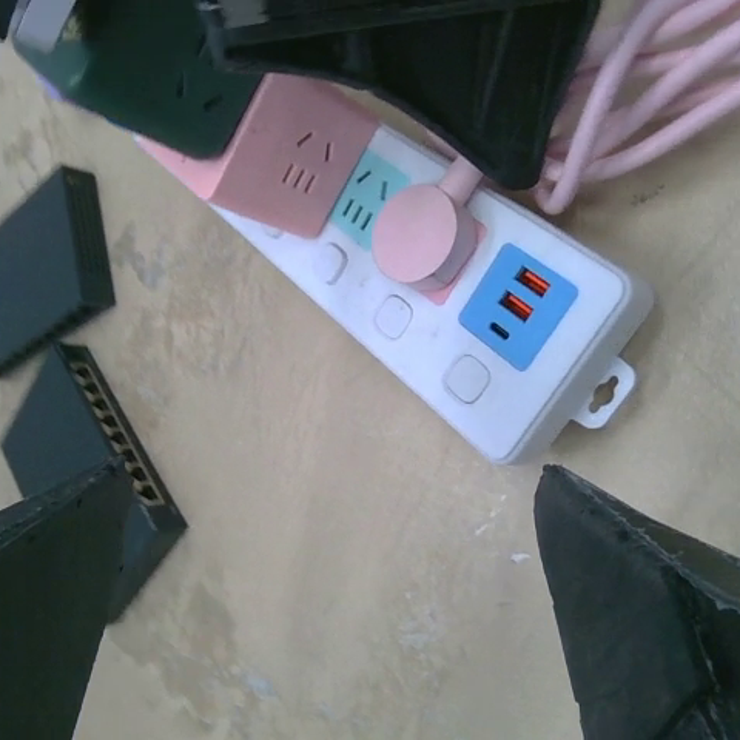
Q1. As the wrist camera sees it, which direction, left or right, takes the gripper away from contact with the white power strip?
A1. Left.

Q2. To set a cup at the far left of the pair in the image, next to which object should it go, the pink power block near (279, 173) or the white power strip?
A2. The pink power block.

